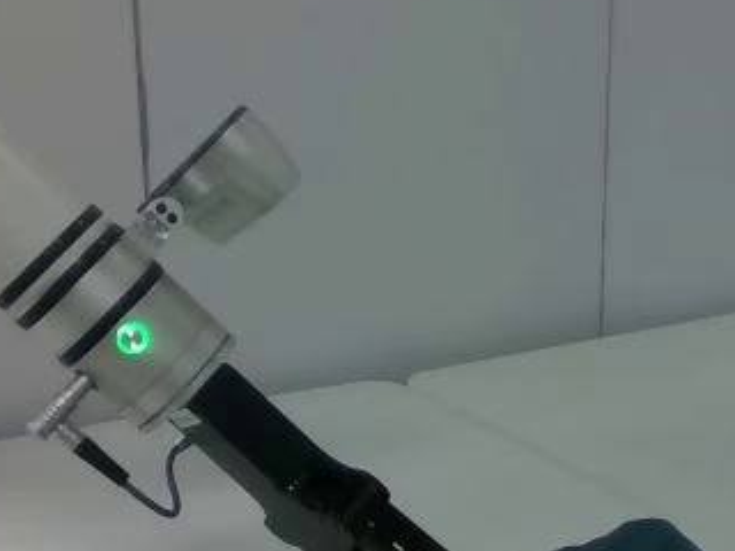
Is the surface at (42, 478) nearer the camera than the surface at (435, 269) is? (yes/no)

Yes

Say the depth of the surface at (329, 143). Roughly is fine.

0.99 metres

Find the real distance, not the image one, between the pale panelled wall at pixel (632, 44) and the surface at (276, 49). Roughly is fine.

0.30 metres

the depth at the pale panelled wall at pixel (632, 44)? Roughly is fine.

1.08 metres

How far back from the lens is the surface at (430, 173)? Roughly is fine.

1.03 metres

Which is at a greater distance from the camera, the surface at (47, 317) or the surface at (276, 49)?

The surface at (276, 49)

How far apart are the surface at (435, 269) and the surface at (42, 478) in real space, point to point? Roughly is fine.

0.35 metres

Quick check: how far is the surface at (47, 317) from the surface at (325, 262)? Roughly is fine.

0.45 metres

